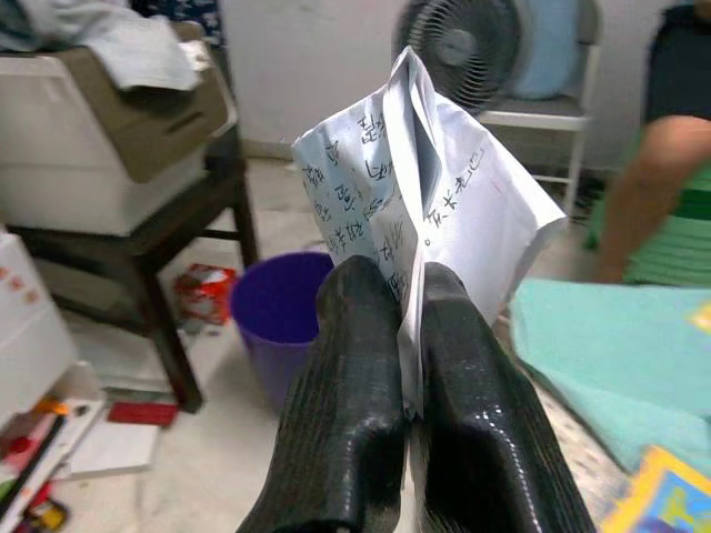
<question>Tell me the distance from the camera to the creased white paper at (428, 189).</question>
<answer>97 millimeters.</answer>
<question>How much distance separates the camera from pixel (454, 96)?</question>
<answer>854 millimeters.</answer>
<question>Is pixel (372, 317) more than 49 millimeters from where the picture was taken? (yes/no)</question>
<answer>Yes.</answer>
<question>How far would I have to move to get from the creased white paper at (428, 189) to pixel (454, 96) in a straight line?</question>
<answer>833 millimeters.</answer>
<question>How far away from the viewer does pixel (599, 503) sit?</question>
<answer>401 millimeters.</answer>
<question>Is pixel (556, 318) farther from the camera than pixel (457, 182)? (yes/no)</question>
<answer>Yes.</answer>
